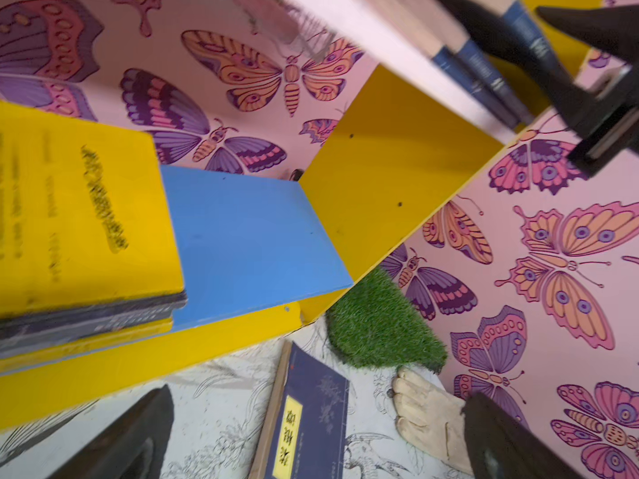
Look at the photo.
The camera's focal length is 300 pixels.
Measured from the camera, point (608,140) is 18 cm away.
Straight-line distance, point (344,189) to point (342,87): 32 cm.
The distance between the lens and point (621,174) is 50 cm.
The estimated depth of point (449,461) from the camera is 54 cm.
